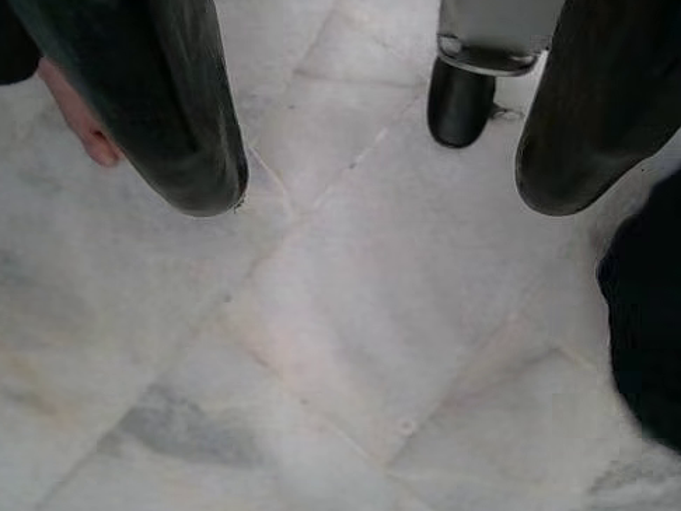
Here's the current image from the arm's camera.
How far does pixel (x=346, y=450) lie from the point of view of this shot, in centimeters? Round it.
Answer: 65 centimeters
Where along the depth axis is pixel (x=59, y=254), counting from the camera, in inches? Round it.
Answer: 26 inches
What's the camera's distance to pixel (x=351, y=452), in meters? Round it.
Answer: 0.65 meters
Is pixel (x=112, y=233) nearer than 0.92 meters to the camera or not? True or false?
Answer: true
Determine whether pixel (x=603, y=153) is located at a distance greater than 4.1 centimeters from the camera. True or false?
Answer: true
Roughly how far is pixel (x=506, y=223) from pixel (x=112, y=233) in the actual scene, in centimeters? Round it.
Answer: 45 centimeters
